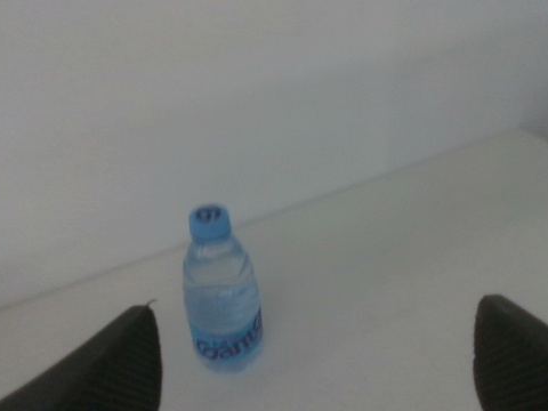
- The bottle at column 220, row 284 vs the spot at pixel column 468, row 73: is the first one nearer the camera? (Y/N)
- Y
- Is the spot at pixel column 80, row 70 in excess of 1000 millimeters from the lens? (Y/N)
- N
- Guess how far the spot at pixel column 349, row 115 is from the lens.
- 639 millimeters
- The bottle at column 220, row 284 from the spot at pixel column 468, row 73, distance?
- 483 millimeters
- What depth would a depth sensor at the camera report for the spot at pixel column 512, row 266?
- 555 millimeters
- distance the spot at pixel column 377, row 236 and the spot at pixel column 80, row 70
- 363 millimeters
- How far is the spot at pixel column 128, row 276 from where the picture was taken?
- 593 millimeters
